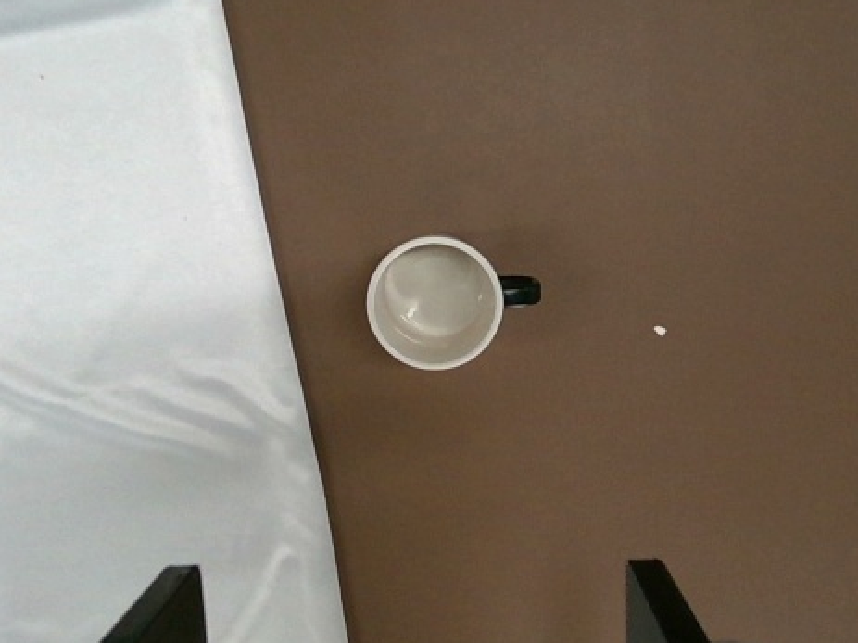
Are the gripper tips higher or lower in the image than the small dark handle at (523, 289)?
In the image, the gripper tips appear lower than the small dark handle at (523, 289).
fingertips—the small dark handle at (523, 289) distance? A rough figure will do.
368 millimeters in a straight line.
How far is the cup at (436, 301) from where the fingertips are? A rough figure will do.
The fingertips are 428 millimeters from the cup at (436, 301).
